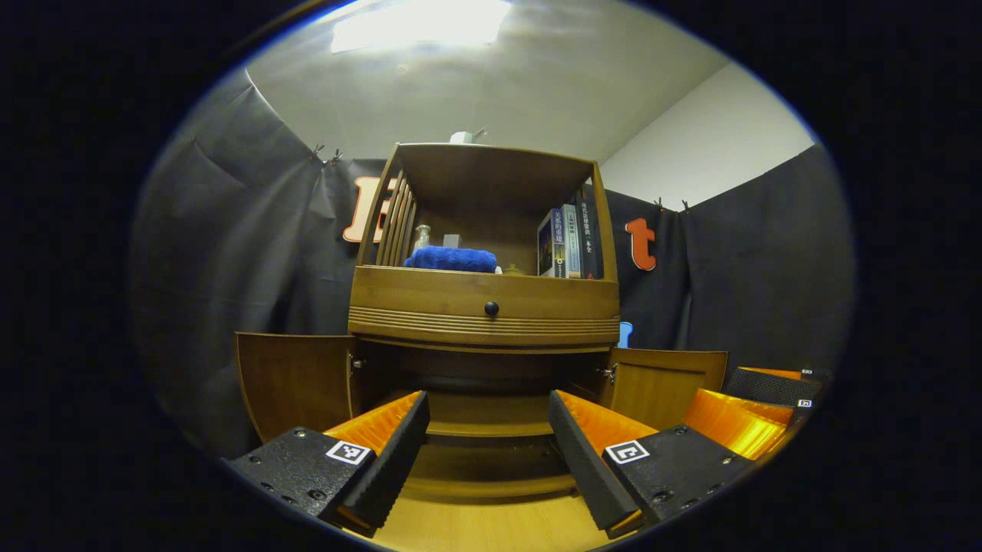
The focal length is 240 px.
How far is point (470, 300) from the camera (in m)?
0.431
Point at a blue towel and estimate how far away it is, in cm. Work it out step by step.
Pixel: (431, 257)
Opposite edges: (411, 256), (496, 261)
Span in the image = √((496 - 411)² + (261 - 256)²) = 85 px
Actual span ≈ 17.1 cm
Depth = focal length · actual span / span in the image = 240 · 17.1 / 85 = 48.3 cm
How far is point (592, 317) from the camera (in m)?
0.444
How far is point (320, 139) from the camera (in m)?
0.777
